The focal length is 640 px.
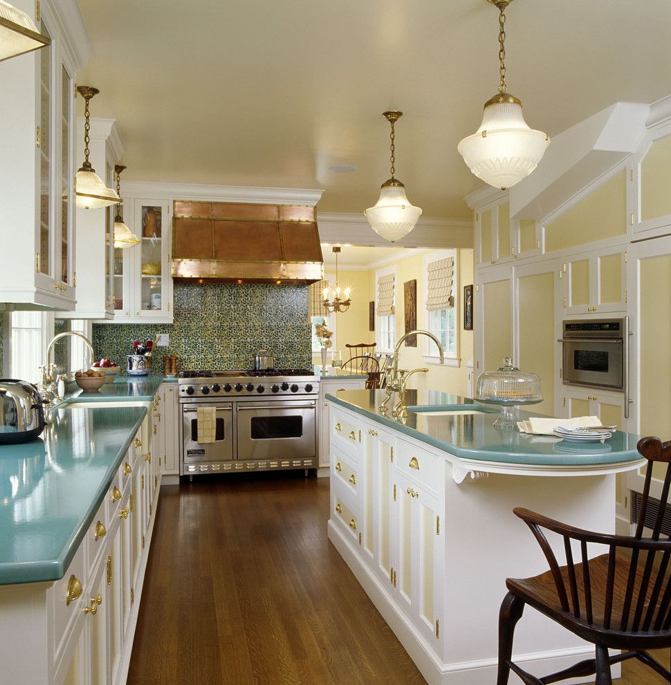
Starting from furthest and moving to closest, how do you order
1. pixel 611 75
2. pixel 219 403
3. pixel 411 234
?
pixel 411 234, pixel 219 403, pixel 611 75

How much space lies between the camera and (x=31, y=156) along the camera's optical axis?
231cm

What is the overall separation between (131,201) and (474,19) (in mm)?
3908

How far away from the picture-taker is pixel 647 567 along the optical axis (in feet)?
5.16

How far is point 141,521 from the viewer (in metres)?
3.30

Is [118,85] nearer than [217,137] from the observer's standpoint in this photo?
Yes

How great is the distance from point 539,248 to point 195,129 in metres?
2.85

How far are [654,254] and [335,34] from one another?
7.67ft

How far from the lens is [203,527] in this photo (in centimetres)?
441

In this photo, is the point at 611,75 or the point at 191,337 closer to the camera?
the point at 611,75

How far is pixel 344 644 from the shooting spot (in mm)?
2744

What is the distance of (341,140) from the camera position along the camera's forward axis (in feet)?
15.1

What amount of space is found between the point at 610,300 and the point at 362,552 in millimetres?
2403

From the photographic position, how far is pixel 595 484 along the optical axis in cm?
246

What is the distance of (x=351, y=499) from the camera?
369cm

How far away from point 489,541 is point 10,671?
1.71m

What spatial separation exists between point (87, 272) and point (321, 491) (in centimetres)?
260

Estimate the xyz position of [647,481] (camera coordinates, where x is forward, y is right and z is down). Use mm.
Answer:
(1833, 886, 394)

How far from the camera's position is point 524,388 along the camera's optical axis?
2449 mm

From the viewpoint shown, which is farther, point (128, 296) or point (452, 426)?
point (128, 296)

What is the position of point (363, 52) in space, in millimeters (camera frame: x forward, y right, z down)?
(3211, 140, -1446)

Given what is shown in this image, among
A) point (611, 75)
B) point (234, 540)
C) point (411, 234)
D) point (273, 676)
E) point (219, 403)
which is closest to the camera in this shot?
point (273, 676)

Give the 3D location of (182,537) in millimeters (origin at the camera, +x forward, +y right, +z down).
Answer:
(4180, -989, 1267)
